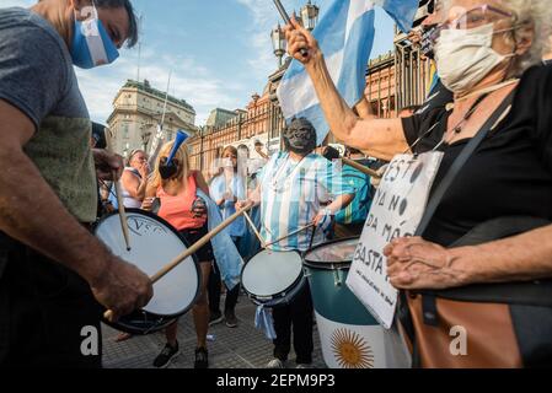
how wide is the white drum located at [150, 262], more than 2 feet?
no
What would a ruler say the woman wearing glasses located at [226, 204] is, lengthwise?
5.1 feet
